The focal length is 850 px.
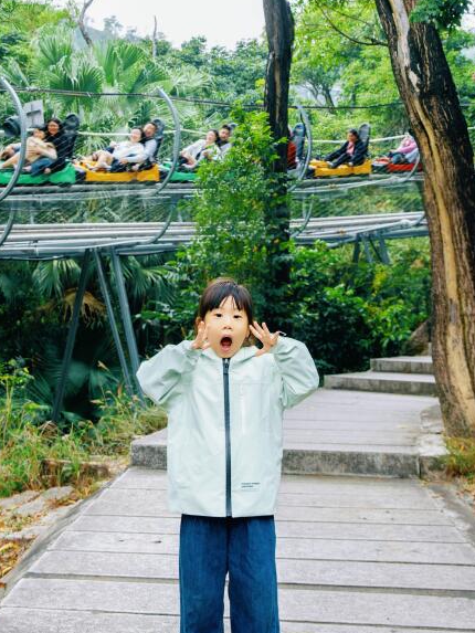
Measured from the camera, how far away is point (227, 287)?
268 centimetres

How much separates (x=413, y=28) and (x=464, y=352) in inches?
91.9

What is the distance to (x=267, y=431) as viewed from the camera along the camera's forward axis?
2.65m

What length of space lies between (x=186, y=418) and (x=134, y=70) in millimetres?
18093

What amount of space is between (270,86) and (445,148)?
184 inches

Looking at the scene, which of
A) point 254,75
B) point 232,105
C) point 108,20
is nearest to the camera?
point 232,105

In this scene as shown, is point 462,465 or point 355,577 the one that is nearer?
point 355,577

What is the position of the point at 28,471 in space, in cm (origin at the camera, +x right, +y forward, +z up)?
(-144, 589, -106)

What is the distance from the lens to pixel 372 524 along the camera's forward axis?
14.8 ft

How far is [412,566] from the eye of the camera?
12.6 ft

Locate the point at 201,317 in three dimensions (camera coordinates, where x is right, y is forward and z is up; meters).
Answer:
(-0.11, 2.72, 0.00)

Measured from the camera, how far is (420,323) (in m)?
13.4

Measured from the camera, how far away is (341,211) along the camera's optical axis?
13.4 m

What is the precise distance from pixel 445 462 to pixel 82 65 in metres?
15.4

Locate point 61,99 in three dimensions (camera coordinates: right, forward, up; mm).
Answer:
(-3902, 18787, 4794)

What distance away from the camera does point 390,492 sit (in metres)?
5.26

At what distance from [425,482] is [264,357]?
3.13 metres

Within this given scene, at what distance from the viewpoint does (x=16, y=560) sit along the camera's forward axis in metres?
4.16

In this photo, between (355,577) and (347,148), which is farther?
(347,148)

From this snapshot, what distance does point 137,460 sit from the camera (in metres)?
5.83

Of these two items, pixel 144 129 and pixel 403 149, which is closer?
pixel 144 129

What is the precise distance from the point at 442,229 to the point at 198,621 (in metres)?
4.13

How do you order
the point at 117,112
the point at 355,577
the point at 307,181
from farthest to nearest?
the point at 117,112, the point at 307,181, the point at 355,577
